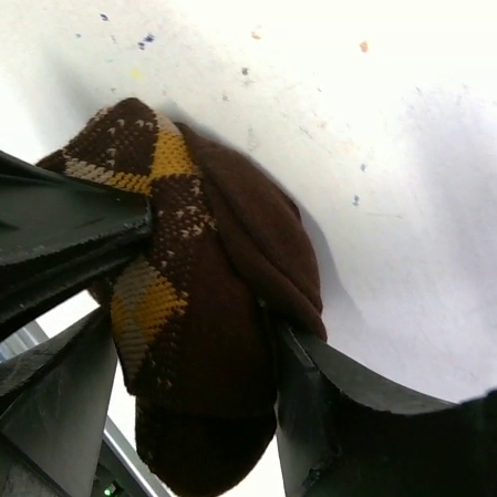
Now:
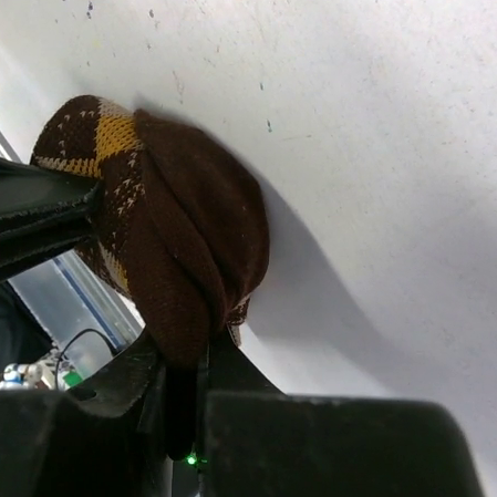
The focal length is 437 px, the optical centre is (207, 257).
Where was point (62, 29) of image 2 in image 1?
[84, 45]
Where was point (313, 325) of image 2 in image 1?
hidden
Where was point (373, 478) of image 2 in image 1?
on the gripper
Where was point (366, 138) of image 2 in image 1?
[461, 229]
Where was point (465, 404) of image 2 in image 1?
hidden
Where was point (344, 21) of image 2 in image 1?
[479, 141]
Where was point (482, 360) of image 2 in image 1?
out of view
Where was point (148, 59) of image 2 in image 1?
[218, 109]
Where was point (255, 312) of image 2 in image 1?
hidden
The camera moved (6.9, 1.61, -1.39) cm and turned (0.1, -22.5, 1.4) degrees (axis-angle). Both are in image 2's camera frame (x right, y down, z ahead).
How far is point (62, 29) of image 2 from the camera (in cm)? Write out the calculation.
Match in image 1: (84, 45)
Lens distortion: small
Without the rotation = (84, 45) rotated by (-0.1, 22.5, -1.4) degrees = (254, 54)
Parallax in x = 254 - 62 = 192 px
Pixels from centre = 254 - 207 = 47 px
Depth = (focal length * move right - pixels from centre * move ahead) / parallax = (437 * 6.9 - 47 * (-1.39)) / 192 = (3015.3 - (-65.33)) / 192 = 3080.63 / 192 = 16.0 cm
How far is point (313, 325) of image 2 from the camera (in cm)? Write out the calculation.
Match in image 1: hidden, so can't triangulate
Estimated depth ≈ 14.5 cm
